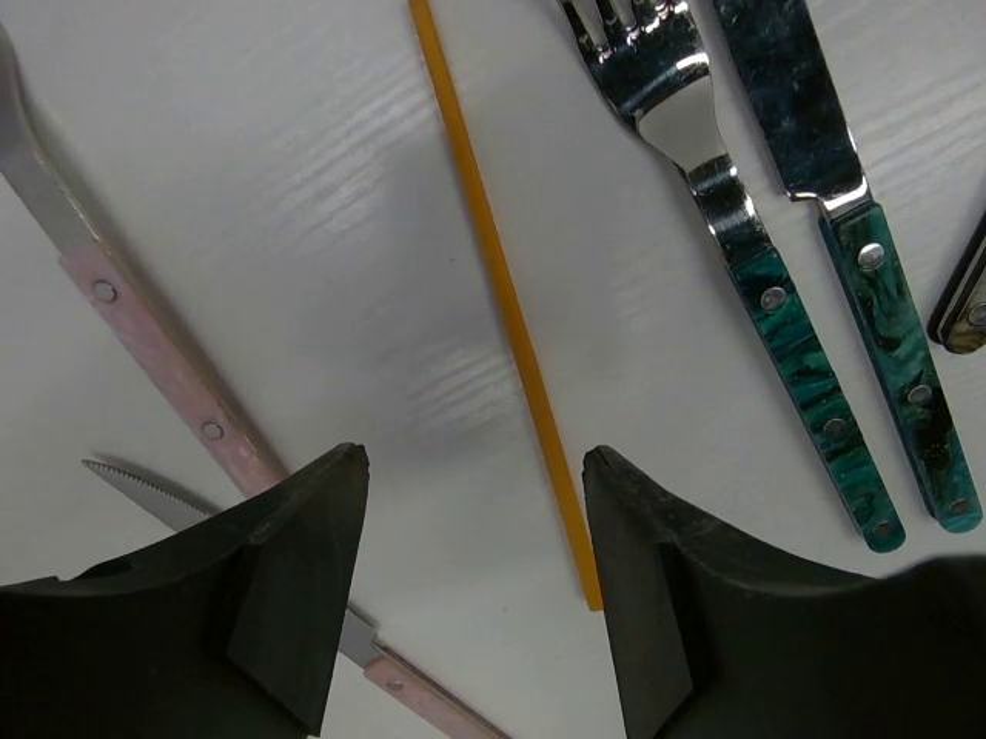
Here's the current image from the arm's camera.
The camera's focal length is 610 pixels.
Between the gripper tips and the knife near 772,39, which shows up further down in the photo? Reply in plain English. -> The gripper tips are further down in the photo.
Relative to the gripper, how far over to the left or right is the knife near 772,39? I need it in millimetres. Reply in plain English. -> The left-right offset of the knife near 772,39 with respect to the end effector is 66 millimetres to the right.
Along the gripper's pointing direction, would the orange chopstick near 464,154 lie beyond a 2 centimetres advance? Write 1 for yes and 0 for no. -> 1
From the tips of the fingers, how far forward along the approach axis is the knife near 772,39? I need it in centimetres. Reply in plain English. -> To be level with the knife near 772,39, the gripper must still advance 5.6 centimetres.
